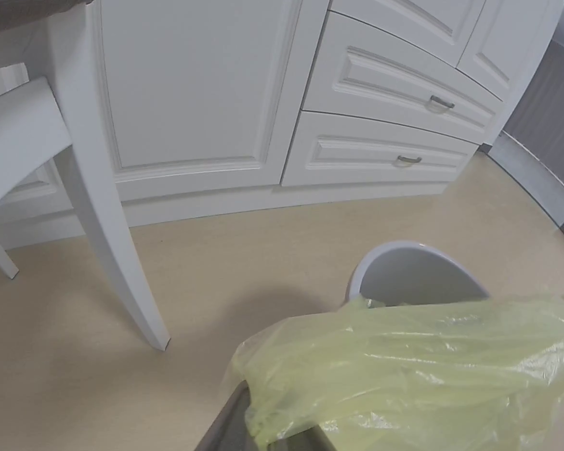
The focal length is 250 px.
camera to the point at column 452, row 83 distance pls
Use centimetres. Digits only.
53.2
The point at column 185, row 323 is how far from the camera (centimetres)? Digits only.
38.0
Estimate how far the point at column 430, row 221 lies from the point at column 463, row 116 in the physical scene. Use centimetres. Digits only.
35.7
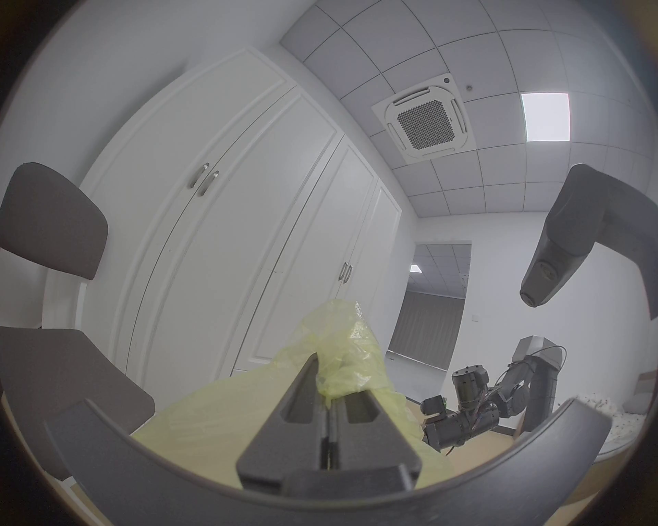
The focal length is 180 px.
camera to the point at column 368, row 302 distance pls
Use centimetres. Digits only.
116.3
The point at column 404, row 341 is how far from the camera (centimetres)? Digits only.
620.6
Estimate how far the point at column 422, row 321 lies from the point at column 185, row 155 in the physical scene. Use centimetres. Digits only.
765.7
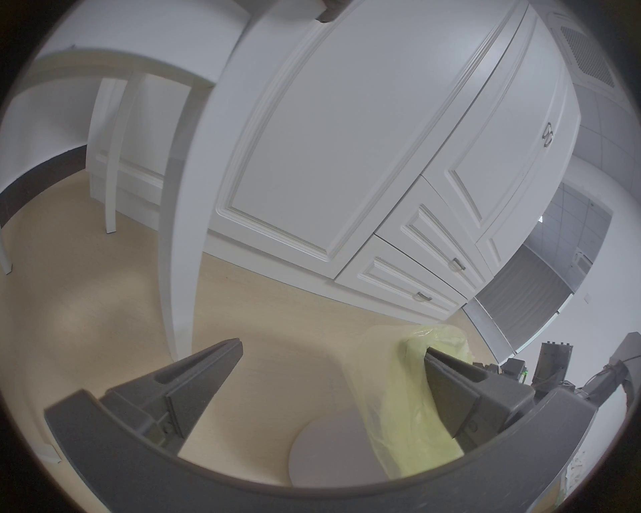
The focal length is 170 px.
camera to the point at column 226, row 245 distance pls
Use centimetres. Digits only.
40.1
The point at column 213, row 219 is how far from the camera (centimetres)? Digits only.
34.8
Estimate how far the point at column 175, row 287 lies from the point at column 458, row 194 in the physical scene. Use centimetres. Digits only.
59.1
